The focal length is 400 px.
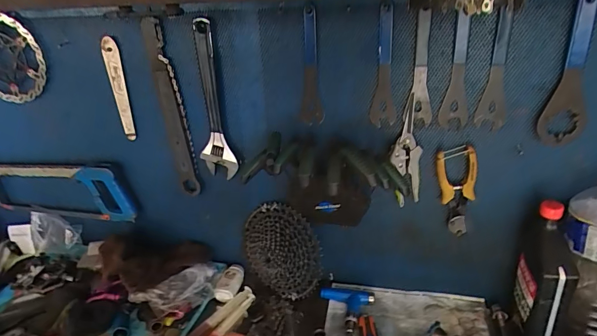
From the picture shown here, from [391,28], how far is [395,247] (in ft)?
1.32

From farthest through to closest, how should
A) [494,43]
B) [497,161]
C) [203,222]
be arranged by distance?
[203,222], [497,161], [494,43]

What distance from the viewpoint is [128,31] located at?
686mm

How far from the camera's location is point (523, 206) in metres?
0.67

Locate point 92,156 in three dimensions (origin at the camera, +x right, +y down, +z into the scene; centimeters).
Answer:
(-43.5, -2.5, 85.3)

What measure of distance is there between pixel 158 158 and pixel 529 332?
0.73 meters

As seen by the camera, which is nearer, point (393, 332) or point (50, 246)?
point (393, 332)

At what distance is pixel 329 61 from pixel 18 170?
0.73 m

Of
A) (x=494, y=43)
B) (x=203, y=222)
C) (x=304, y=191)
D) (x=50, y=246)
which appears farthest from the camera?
(x=50, y=246)

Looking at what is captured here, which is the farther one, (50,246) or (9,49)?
(50,246)

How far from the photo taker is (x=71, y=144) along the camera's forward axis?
846 mm

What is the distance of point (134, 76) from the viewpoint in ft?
2.43

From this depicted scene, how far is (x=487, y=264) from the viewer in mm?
743

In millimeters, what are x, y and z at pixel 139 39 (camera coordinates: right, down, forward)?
(-275, -221, 697)

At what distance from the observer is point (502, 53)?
0.59 meters

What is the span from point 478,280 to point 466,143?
0.28 meters

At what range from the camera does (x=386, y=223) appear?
748mm

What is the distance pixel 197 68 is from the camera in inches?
27.97

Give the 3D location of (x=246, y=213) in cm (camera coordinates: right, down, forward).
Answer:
(-10.8, 9.4, 84.2)

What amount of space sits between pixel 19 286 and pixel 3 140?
1.036 feet

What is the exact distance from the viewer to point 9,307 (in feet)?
2.73

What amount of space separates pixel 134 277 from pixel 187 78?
42.3cm

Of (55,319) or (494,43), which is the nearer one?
(494,43)
